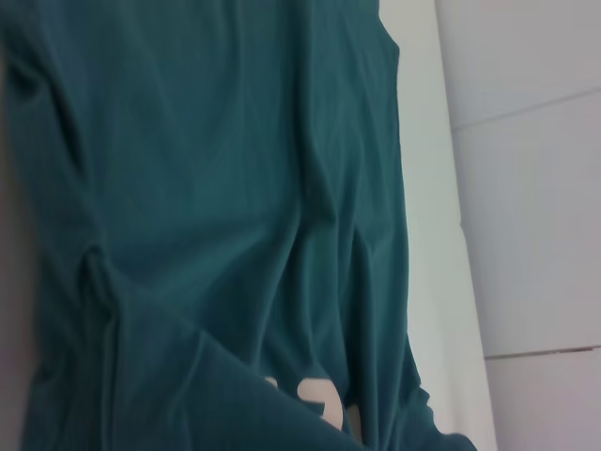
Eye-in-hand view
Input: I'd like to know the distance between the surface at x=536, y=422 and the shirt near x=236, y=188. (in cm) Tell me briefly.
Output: Roughly 67.2 centimetres.
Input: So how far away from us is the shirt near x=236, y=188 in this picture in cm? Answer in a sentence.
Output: That's 31.2 centimetres.
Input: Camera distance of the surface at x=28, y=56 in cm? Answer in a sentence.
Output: It's 20.3 centimetres away.
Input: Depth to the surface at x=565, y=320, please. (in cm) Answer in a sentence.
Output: The surface at x=565, y=320 sits about 81.4 centimetres away.
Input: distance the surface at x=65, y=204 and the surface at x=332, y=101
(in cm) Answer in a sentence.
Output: The distance is about 30.1 centimetres.
